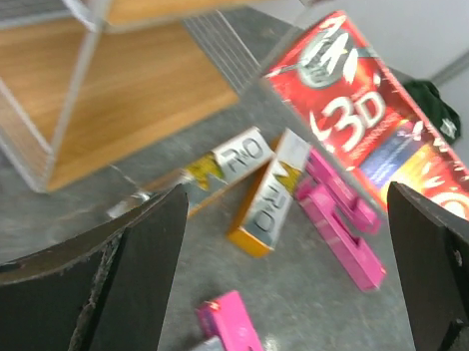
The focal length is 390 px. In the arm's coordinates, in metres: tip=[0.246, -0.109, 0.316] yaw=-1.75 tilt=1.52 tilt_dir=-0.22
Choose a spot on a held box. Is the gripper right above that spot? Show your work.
Held box: pixel (375, 126)
Going straight down, the gripper lands at: (93, 330)
Error right in the picture ~ 0.066 m
Error up in the picture ~ 0.069 m
Picture right, in the arm's axes = (cos(yaw), sin(yaw)) = (cos(-1.75), sin(-1.75)) = (-0.178, -0.984)
Picture up, in the arm's axes = (-sin(yaw), cos(yaw)) = (0.984, -0.178)
Move = error right * picture right + error up * picture up = 0.066 * (-0.178, -0.984) + 0.069 * (0.984, -0.178) = (0.056, -0.077) m
Target = tip + move = (0.246, -0.109) + (0.056, -0.077) = (0.302, -0.186) m
Length of the move = sqrt(0.056**2 + (-0.077)**2) = 0.095 m
Lined up (within 0.02 m)? 0.095 >= 0.02, so no
